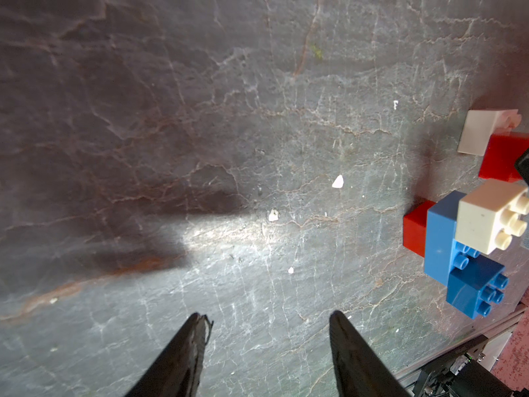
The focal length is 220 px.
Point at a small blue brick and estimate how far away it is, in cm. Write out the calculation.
Pixel: (474, 291)
Opposite edges: (462, 312), (489, 259)
Size in the image = sqrt((489 - 462)^2 + (312 - 259)^2) = 59 px
Real size: about 4.3 cm
Depth = focal length * real size / size in the image = 220 * 4.3 / 59 = 16.0 cm
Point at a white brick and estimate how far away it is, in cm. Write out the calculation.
Pixel: (481, 220)
Opposite edges: (481, 252), (502, 181)
Size in the image = sqrt((502 - 481)^2 + (252 - 181)^2) = 74 px
Real size: about 4.4 cm
Depth = focal length * real size / size in the image = 220 * 4.4 / 74 = 13.1 cm
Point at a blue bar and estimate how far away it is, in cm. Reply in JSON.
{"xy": [441, 240], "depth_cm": 16.5}
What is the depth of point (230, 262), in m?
0.128
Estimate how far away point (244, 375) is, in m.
0.166
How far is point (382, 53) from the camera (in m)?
0.127
